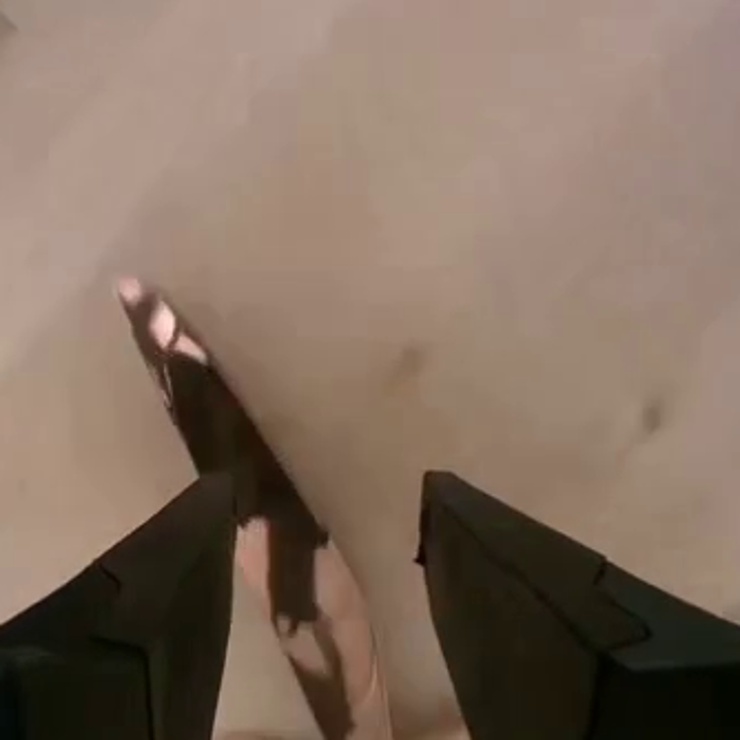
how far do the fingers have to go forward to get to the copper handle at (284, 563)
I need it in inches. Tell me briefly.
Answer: Looks like 1.3 in.
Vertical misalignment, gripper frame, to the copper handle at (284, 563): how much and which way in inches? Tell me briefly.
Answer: Just 1.2 in down.
